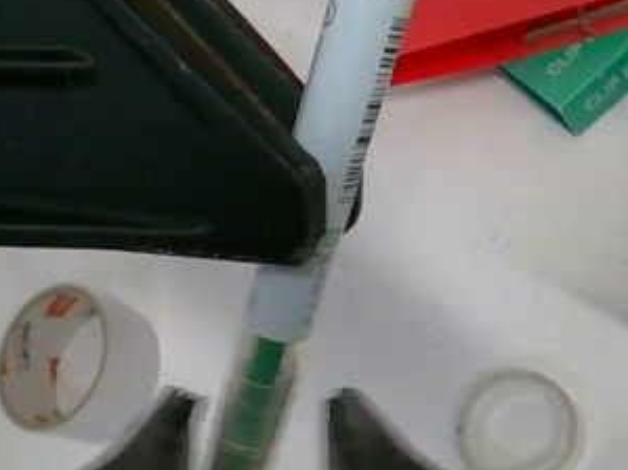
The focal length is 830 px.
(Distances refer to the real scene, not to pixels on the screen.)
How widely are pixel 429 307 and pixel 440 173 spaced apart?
72 millimetres

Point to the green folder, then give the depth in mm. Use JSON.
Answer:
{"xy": [591, 82], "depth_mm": 388}

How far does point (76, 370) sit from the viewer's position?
49.3 cm

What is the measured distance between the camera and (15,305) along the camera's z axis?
1.764ft

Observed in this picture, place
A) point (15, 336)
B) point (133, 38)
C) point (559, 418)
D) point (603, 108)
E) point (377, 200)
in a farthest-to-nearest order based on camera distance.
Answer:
point (15, 336) → point (377, 200) → point (603, 108) → point (559, 418) → point (133, 38)

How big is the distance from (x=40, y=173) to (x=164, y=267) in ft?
1.250

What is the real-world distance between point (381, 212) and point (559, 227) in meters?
0.092

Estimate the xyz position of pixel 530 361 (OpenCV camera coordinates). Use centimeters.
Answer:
(9.6, 5.7, 37.2)

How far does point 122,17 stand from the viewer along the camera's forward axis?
10.3 cm

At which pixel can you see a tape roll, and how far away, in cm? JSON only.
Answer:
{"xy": [74, 359], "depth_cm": 49.8}

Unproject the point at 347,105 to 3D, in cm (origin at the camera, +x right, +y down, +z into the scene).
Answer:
(0.4, -1.6, 10.5)

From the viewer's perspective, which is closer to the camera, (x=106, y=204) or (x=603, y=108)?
(x=106, y=204)

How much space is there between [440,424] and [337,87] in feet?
0.985

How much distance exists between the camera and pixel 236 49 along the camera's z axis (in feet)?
0.385

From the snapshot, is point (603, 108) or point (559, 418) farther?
point (603, 108)

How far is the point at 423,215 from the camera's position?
1.389 ft

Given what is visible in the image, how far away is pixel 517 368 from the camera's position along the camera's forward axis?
0.373 metres

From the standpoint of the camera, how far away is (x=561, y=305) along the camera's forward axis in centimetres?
37.5

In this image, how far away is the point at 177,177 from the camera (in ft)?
0.352
